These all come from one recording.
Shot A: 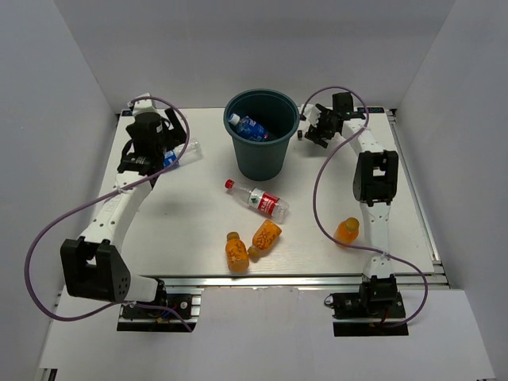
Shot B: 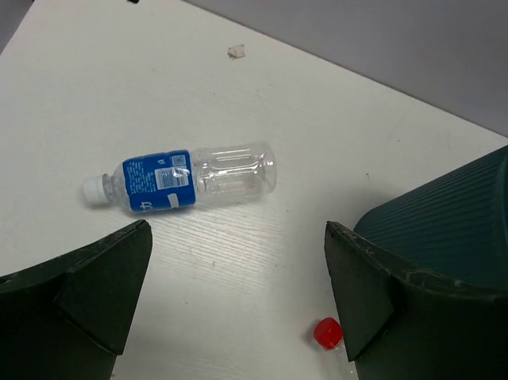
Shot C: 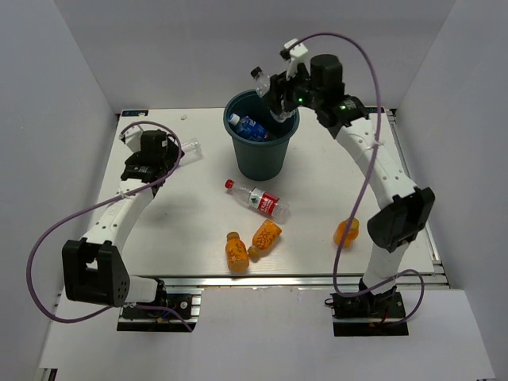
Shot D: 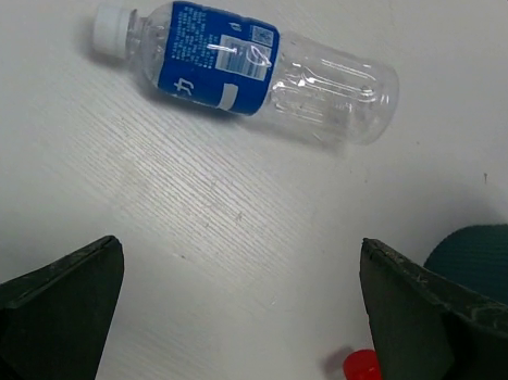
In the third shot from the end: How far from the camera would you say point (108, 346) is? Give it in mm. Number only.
106

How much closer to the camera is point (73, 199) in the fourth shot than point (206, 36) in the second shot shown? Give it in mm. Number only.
164

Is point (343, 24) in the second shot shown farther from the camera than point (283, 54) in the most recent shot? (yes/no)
Yes.

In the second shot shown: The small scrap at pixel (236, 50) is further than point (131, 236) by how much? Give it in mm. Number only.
331

